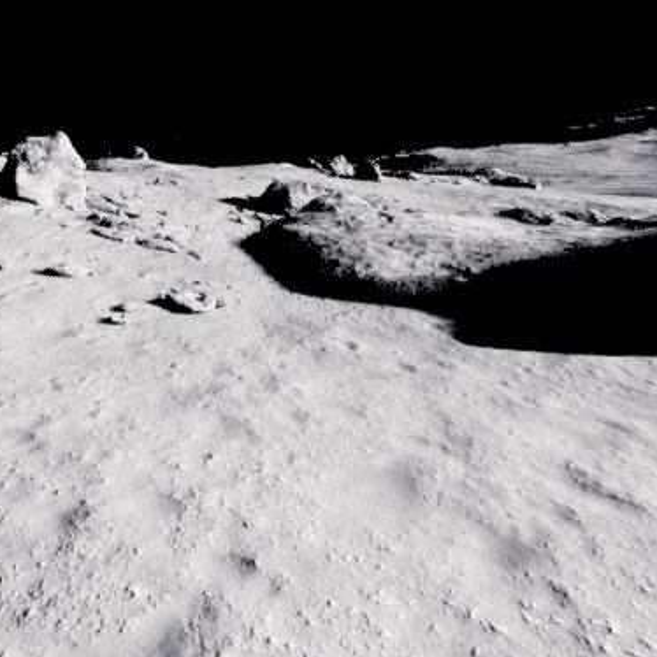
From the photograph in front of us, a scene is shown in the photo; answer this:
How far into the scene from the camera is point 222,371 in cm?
1133

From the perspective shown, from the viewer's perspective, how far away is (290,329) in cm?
1502

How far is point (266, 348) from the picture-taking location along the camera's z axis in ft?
43.1

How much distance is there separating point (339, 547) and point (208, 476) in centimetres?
203

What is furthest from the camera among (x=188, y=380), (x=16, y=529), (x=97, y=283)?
(x=97, y=283)

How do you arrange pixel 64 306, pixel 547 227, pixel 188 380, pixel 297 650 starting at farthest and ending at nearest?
pixel 547 227 > pixel 64 306 > pixel 188 380 > pixel 297 650

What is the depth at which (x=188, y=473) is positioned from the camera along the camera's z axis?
291 inches

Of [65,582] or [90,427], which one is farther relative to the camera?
[90,427]

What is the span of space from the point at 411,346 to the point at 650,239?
1072cm

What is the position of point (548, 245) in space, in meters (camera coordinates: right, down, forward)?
(8.20, -3.21, 21.40)

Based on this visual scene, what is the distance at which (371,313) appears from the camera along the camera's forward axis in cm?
1804

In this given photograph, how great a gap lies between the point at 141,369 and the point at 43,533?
510 centimetres

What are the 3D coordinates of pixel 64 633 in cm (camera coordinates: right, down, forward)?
(-219, 249, 474)

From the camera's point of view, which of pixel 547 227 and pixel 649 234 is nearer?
pixel 649 234

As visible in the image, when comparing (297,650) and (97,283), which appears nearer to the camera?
(297,650)

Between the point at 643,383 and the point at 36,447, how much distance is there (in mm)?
13050

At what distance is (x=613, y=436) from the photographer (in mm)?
10345

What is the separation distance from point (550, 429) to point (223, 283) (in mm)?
11607

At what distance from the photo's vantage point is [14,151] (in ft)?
75.8

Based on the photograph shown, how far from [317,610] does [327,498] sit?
1934 millimetres

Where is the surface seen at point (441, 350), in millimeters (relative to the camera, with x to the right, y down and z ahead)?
(2875, 508, 14804)

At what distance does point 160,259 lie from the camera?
1989 centimetres

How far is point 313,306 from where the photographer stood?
1786 cm
